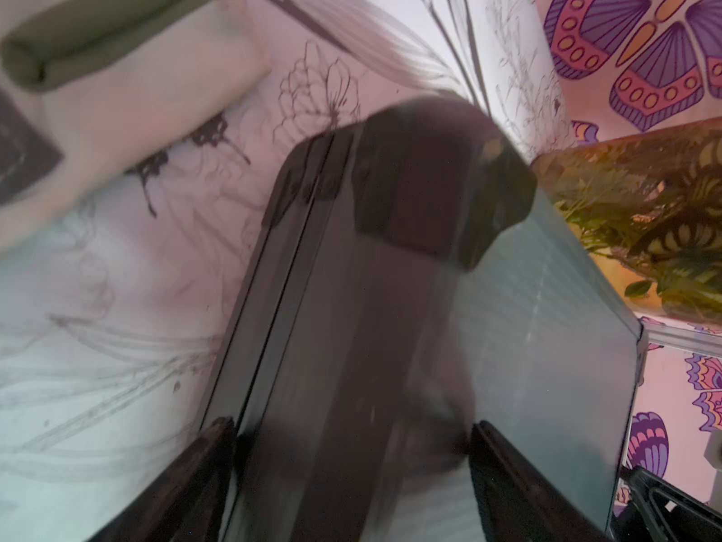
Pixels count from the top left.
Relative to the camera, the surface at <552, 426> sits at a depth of 14 centimeters.
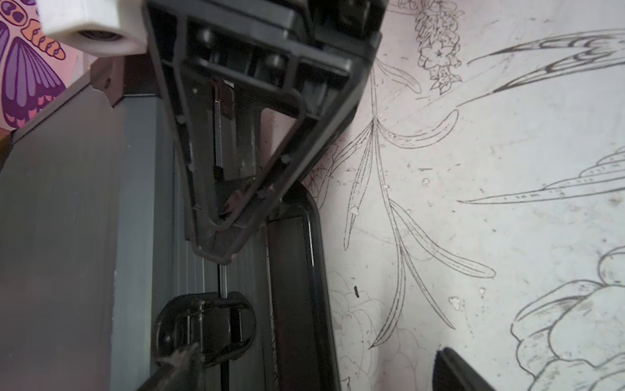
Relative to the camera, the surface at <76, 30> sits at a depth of 12 centimeters.
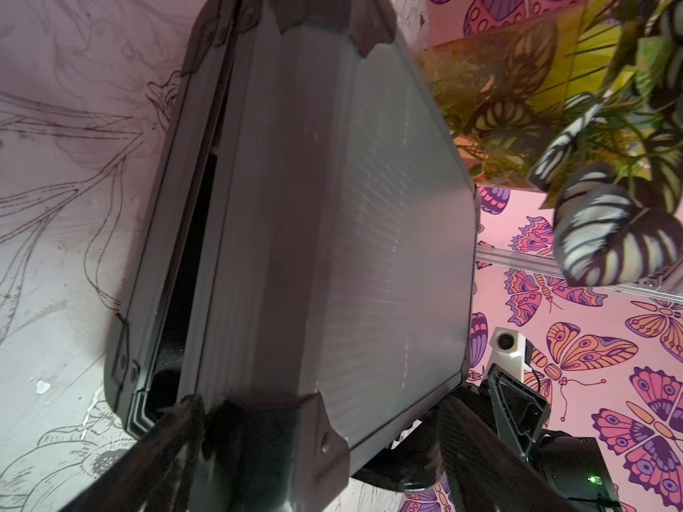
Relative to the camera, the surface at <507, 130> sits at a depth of 27 centimeters.
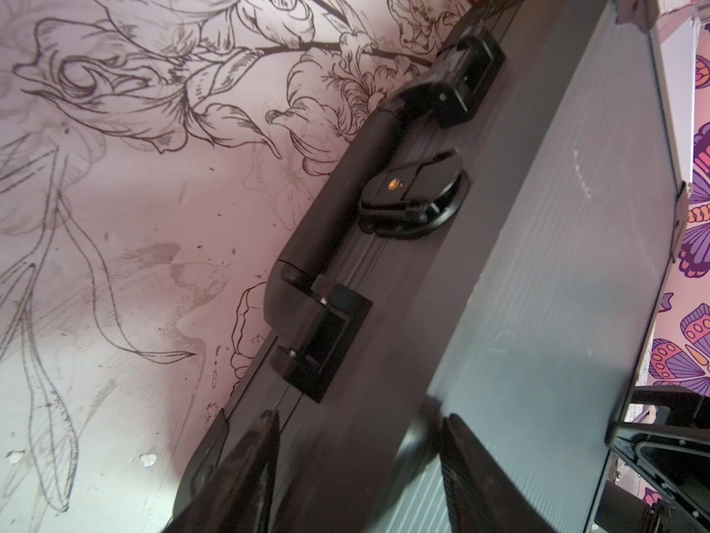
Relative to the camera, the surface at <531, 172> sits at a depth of 10 centimeters.
